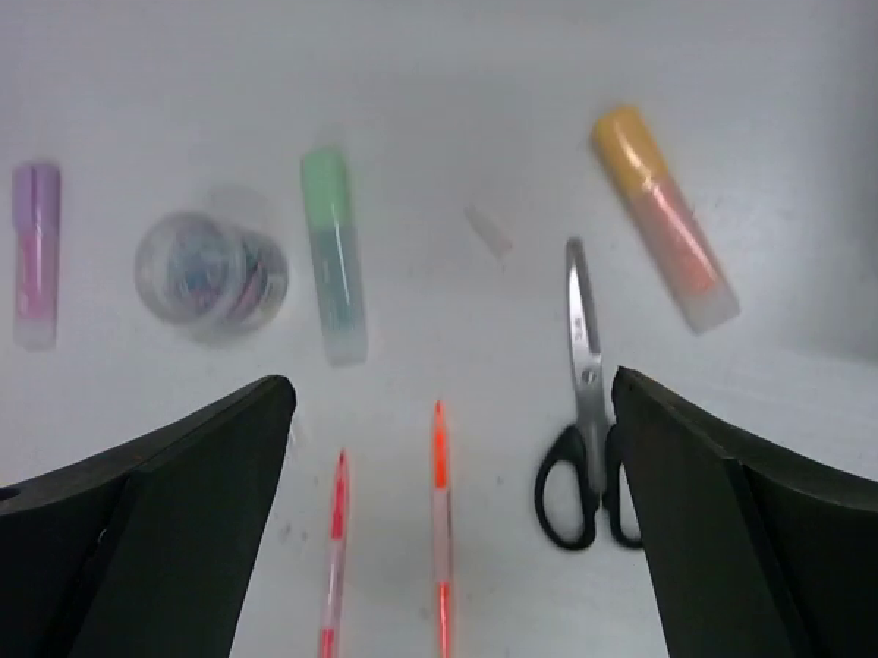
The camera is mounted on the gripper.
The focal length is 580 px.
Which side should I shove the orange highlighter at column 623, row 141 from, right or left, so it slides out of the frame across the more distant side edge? right
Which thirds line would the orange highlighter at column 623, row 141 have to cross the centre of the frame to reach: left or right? left
